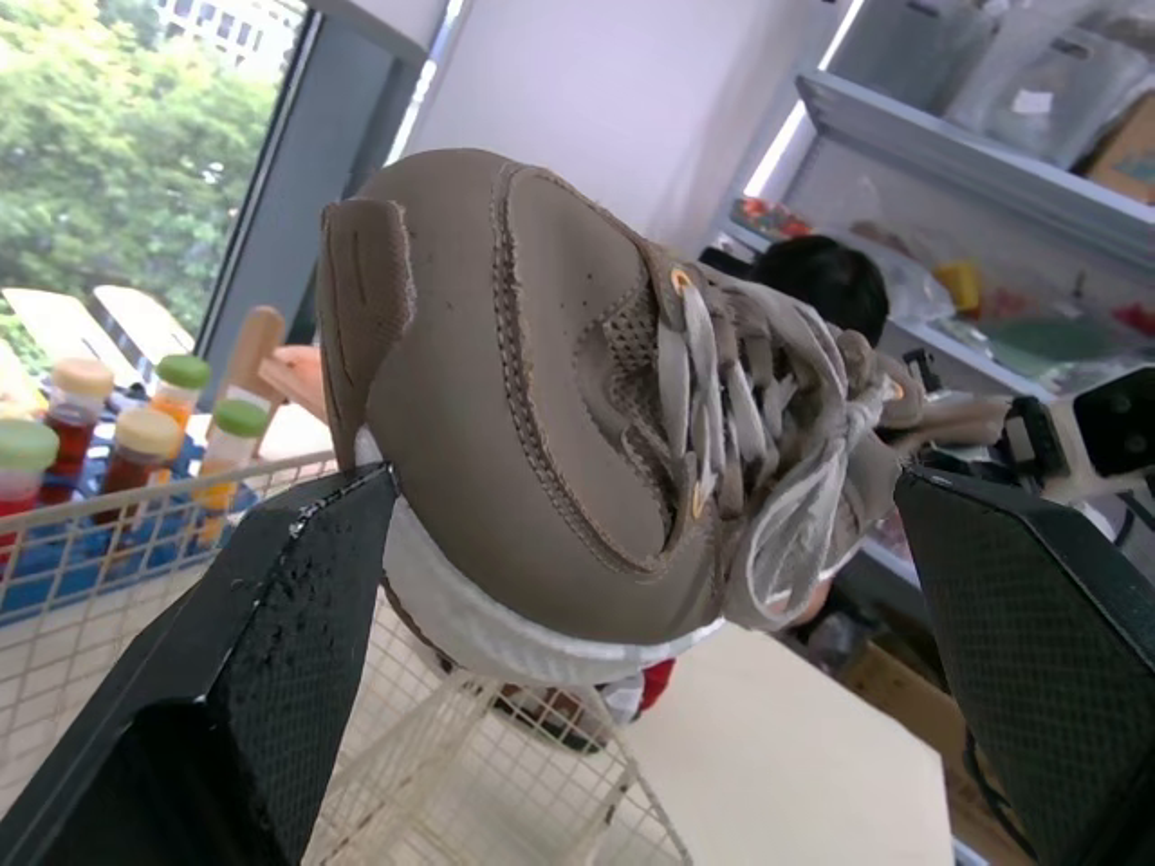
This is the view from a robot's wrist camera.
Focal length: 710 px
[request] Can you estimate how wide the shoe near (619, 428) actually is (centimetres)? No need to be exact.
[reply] 9
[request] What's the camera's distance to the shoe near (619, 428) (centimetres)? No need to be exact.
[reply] 13
